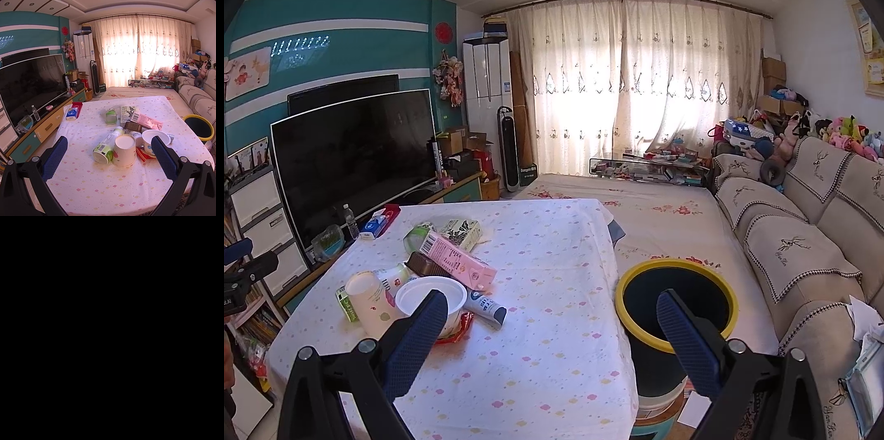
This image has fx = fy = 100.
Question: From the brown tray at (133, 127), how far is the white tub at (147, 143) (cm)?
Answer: That's roughly 9.4 centimeters.

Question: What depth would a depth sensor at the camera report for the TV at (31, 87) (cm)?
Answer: Depth: 124.5 centimeters.

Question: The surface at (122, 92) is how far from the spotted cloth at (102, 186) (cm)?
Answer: It's about 222.3 centimeters.

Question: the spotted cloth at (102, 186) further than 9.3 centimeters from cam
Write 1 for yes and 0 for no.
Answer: 1

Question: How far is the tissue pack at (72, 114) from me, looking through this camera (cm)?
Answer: About 51.4 centimeters from the camera.

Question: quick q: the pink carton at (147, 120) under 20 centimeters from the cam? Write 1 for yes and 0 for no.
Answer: 0

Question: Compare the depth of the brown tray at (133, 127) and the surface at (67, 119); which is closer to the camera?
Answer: Looks like the brown tray at (133, 127).

